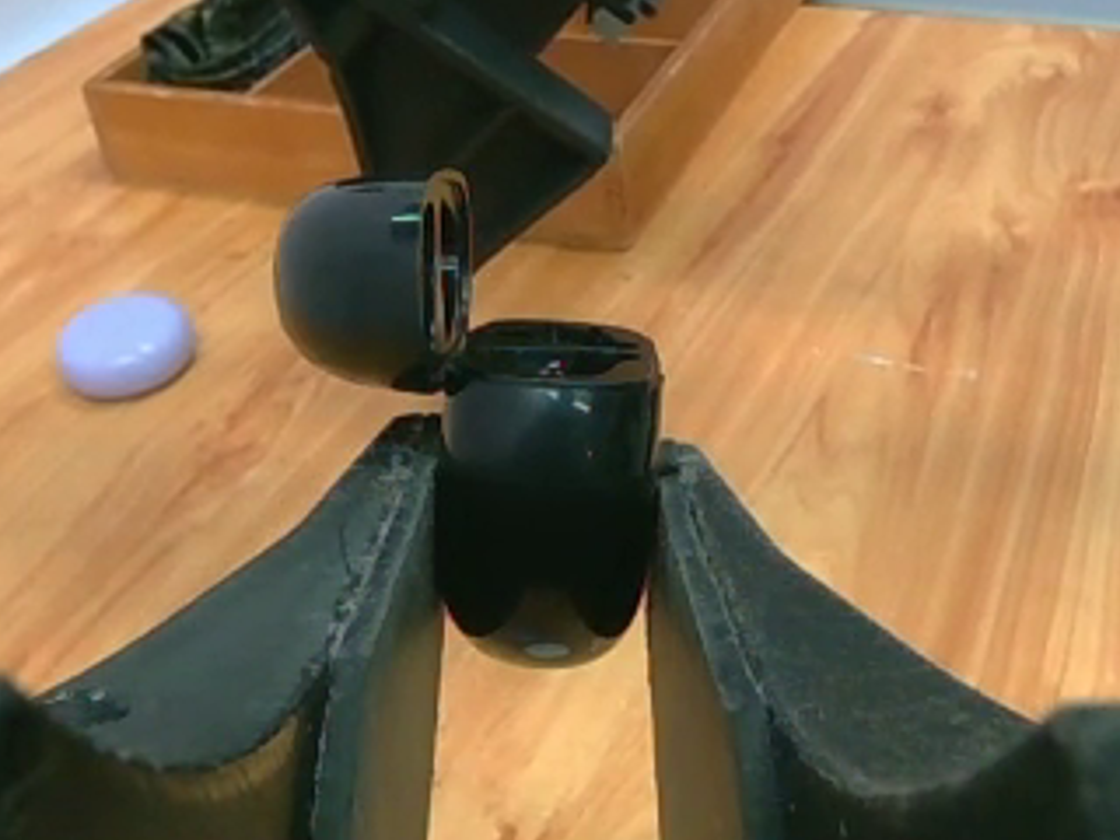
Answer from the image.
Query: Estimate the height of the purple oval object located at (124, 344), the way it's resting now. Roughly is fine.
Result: 19 mm.
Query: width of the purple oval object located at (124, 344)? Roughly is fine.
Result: 49 mm.
